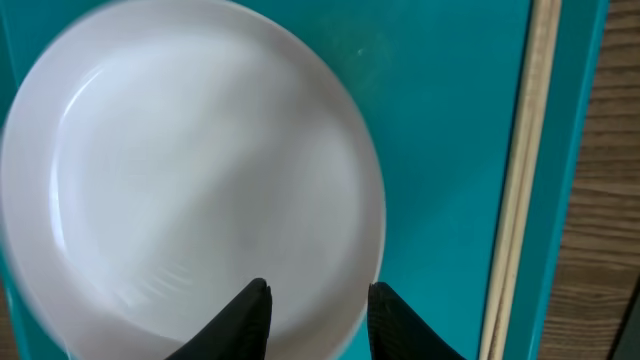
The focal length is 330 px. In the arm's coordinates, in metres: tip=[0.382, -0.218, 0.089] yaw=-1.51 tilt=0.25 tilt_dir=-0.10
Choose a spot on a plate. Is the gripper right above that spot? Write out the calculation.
Plate: pixel (192, 179)
Going straight down, the gripper lands at: (313, 212)
Gap right in the image ≈ -0.062 m
Gap up in the image ≈ 0.019 m
Image right, in the arm's axes = (cos(yaw), sin(yaw)) = (cos(-1.51), sin(-1.51)) = (0.061, -0.998)
Image up, in the arm's axes = (-sin(yaw), cos(yaw)) = (0.998, 0.061)
Move = gap right · image right + gap up · image up = -0.062 · (0.061, -0.998) + 0.019 · (0.998, 0.061) = (0.015, 0.063) m
New position = tip + move = (0.382, -0.218) + (0.015, 0.063) = (0.397, -0.155) m
Length of the move = √(0.015² + 0.063²) = 0.065 m
Lined up (within 0.02 m)? 0.065 ≥ 0.02, so no
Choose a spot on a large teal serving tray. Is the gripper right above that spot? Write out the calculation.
Large teal serving tray: pixel (423, 55)
Going straight down, the gripper lands at: (313, 212)
Gap right in the image ≈ 0.058 m
Gap up in the image ≈ 0.082 m
Image right, in the arm's axes = (cos(yaw), sin(yaw)) = (cos(-1.51), sin(-1.51)) = (0.061, -0.998)
Image up, in the arm's axes = (-sin(yaw), cos(yaw)) = (0.998, 0.061)
Move = gap right · image right + gap up · image up = 0.058 · (0.061, -0.998) + 0.082 · (0.998, 0.061) = (0.085, -0.053) m
New position = tip + move = (0.382, -0.218) + (0.085, -0.053) = (0.467, -0.271) m
Length of the move = √(0.085² + (-0.053)²) = 0.100 m
Lined up (within 0.02 m)? 0.100 ≥ 0.02, so no
